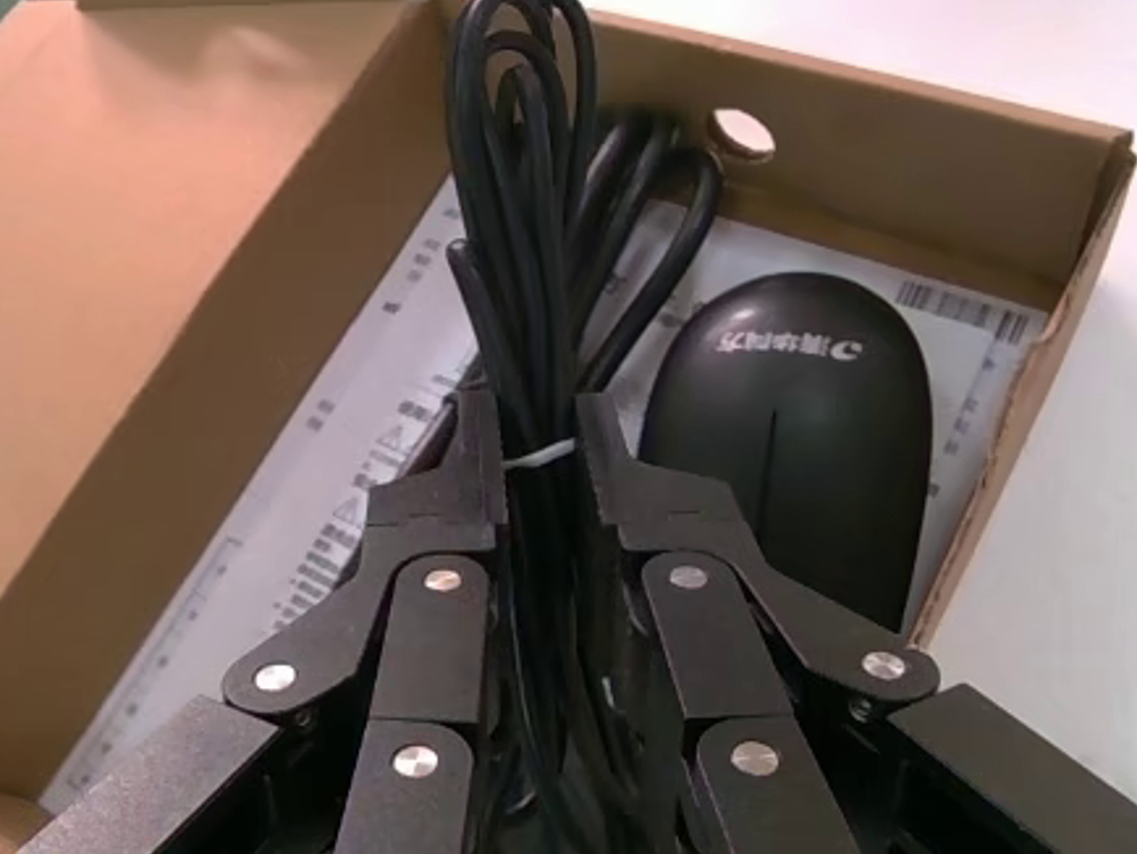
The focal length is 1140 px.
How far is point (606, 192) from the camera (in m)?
0.277
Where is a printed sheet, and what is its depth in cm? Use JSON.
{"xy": [370, 425], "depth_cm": 30.7}
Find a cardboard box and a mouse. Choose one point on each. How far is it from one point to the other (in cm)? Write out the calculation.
Cardboard box: at (1025, 189), depth ≈ 24.4 cm
Mouse: at (792, 425), depth ≈ 23.6 cm
Gap across the image ≈ 7.3 cm
Depth gap = 24.4 - 23.6 = 0.8 cm
Distance = √(gap across the image² + depth gap²) = √(7.3² + 0.8²) = 7.3 cm
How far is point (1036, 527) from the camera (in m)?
0.246
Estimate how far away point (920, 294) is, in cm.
27.4
